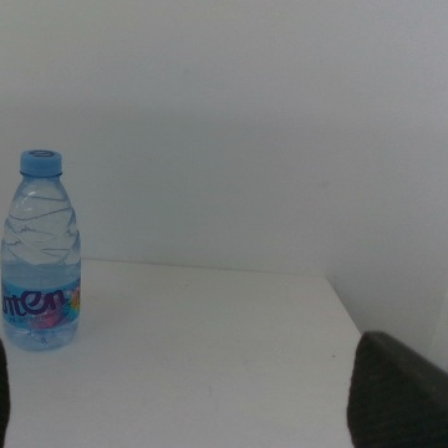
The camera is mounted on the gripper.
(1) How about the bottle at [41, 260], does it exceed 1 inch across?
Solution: yes
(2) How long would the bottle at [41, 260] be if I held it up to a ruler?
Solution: 6.5 inches
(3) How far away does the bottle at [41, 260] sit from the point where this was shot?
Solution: 17.6 inches
